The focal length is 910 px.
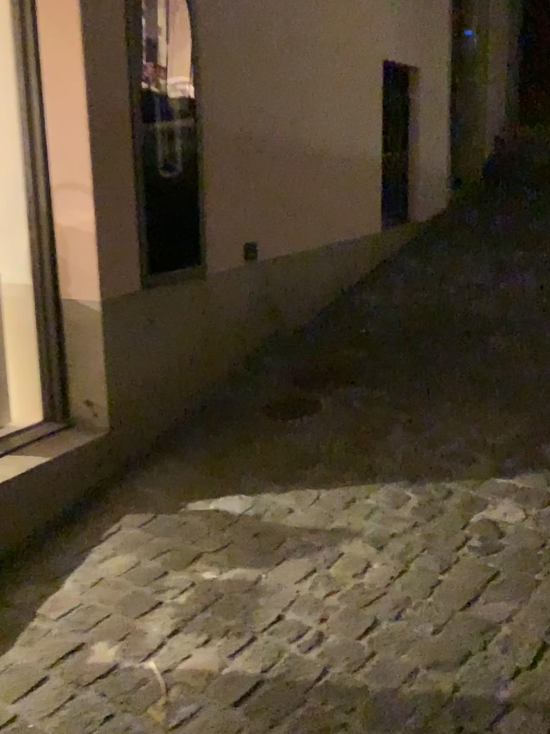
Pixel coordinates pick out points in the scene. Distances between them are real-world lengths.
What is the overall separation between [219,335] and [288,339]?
48 centimetres

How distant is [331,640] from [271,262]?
2270 millimetres

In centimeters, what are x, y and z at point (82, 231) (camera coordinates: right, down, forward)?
(-59, -41, 276)

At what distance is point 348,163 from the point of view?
476 centimetres

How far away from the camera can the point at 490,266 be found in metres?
4.87

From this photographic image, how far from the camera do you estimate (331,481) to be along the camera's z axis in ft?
8.96

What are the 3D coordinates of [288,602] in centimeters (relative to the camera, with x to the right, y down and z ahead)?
(3, 56, 217)

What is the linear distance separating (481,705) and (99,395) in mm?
1578

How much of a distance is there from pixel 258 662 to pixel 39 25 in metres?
1.87

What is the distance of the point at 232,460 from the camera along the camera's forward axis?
2.92m

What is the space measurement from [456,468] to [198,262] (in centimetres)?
128

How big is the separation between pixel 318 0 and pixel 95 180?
2034 millimetres

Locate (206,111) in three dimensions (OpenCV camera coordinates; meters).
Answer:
(-0.26, -0.96, 3.37)

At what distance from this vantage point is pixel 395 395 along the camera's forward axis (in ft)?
10.8

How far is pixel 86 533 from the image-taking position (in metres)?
2.56

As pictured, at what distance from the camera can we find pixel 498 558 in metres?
2.26

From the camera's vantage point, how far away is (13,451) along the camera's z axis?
268 centimetres

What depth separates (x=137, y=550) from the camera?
96.0 inches
